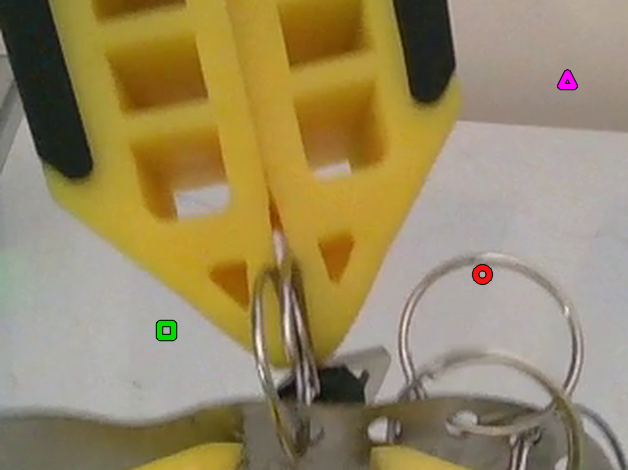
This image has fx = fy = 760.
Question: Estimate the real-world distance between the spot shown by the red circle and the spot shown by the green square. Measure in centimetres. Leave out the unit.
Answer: 20.4

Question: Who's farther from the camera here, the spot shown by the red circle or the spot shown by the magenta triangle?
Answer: spot shown by the magenta triangle

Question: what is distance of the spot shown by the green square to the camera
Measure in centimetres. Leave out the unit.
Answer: 39.6

